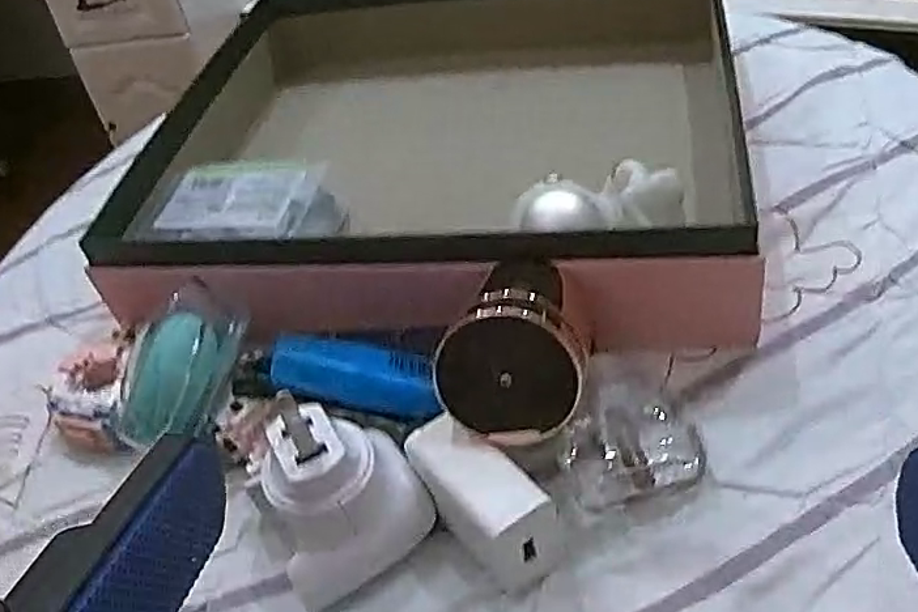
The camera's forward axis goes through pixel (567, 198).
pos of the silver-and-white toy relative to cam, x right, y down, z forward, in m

(0.014, -0.007, 0.309)

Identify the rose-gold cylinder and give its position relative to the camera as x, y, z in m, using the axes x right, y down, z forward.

(-0.014, 0.045, 0.235)

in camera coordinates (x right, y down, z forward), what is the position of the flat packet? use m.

(-0.137, -0.008, 0.347)

